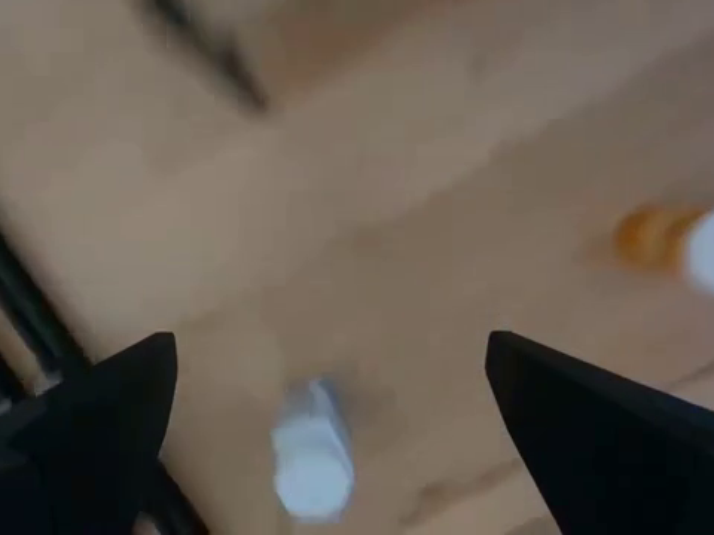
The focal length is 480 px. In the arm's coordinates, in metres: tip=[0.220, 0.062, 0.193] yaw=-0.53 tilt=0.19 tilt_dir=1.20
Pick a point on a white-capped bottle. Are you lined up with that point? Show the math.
White-capped bottle: pixel (314, 452)
Going straight down, the gripper lands at: (316, 250)
Offset right in the picture: about -0.002 m
Offset up in the picture: about -0.095 m
Picture right, in the arm's axes = (cos(yaw), sin(yaw)) = (cos(-0.53), sin(-0.53)) = (0.863, -0.506)
Picture up, in the arm's axes = (-sin(yaw), cos(yaw)) = (0.506, 0.863)
Move = offset right * picture right + offset up * picture up = -0.002 * (0.863, -0.506) + (-0.095) * (0.506, 0.863) = (-0.050, -0.081) m
Goal = tip + move = (0.220, 0.062) + (-0.050, -0.081) = (0.170, -0.019) m
Length of the move = sqrt((-0.050)^2 + (-0.081)^2) = 0.095 m
Lined up (within 0.02 m)? 0.095 >= 0.02, so no
